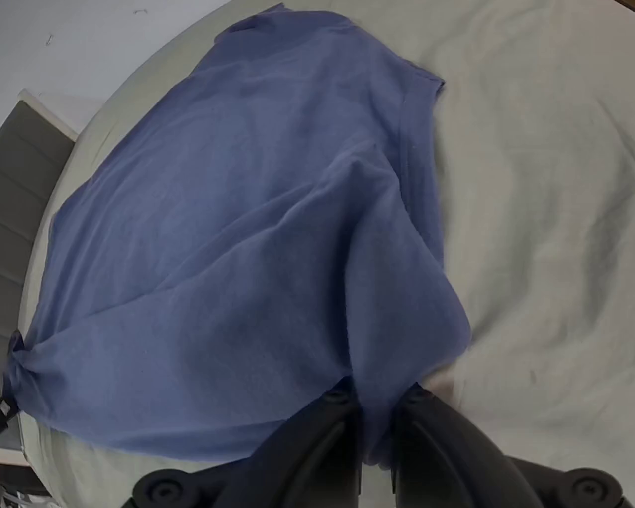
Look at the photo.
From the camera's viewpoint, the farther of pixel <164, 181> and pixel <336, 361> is pixel <164, 181>.
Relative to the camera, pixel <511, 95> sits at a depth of 5 inches.
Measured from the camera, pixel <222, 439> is 5 inches away.
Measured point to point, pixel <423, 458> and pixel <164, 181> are 10 inches apart.
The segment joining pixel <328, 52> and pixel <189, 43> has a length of 20 inches.
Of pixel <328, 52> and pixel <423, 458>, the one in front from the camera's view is pixel <423, 458>.
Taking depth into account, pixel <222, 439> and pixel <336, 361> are 3 inches apart.
